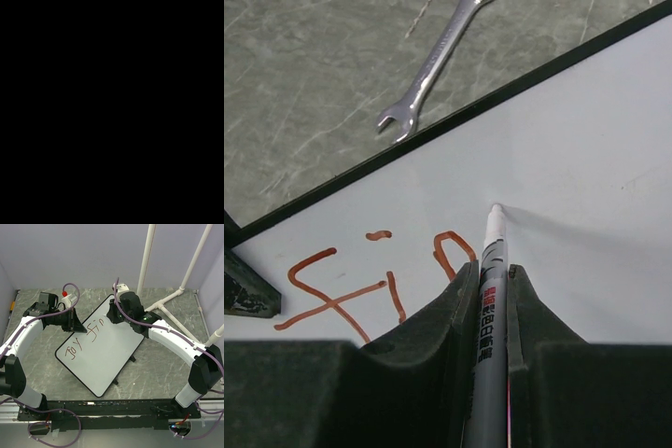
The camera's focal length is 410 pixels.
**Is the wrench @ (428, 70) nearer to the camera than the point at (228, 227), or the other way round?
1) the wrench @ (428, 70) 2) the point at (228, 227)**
2) the point at (228, 227)

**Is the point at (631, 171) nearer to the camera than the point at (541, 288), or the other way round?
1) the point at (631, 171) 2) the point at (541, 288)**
1) the point at (631, 171)

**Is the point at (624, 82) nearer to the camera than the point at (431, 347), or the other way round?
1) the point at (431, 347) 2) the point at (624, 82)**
1) the point at (431, 347)

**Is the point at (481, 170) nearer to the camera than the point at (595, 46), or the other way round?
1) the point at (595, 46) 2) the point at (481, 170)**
1) the point at (595, 46)

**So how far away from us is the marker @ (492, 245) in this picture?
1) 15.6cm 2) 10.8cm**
1) 15.6cm

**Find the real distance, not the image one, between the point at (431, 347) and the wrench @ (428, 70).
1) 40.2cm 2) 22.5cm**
1) 40.2cm

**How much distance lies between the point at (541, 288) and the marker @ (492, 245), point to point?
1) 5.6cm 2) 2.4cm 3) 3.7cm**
1) 5.6cm

